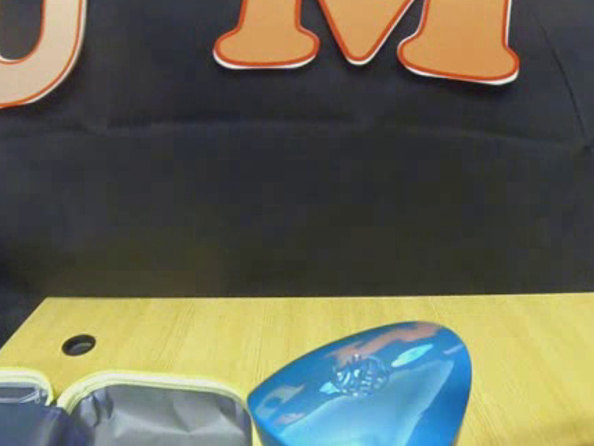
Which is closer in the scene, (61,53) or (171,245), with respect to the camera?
(61,53)

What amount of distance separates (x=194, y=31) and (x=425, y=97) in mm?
290

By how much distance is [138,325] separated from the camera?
0.66 metres

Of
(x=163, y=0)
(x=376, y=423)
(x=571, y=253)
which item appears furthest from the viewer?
(x=571, y=253)

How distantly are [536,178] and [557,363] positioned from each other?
0.29 meters

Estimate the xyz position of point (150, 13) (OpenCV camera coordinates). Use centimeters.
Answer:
(-18.7, -29.4, 46.9)

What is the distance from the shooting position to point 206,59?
50.3cm

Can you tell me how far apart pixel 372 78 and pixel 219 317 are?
0.45 metres

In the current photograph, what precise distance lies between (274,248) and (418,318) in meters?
0.24

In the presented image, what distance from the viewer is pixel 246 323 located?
655 mm

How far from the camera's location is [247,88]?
0.53 m

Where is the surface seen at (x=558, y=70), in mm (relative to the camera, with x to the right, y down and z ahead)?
(311, -233, 459)

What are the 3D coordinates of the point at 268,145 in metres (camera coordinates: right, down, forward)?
(-0.038, -0.114, 0.564)

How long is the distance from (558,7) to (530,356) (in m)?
0.53

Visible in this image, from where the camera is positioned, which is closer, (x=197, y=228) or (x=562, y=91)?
(x=562, y=91)

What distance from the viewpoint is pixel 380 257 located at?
2.067 ft

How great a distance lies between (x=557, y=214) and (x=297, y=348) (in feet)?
1.42

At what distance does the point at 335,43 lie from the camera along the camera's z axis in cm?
48.6

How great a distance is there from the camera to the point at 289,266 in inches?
25.93

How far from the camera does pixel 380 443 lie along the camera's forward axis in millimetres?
67

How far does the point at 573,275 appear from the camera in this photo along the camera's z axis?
617mm

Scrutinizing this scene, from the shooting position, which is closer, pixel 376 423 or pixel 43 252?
pixel 376 423

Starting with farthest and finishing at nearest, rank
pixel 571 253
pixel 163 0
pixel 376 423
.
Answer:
pixel 571 253 > pixel 163 0 > pixel 376 423
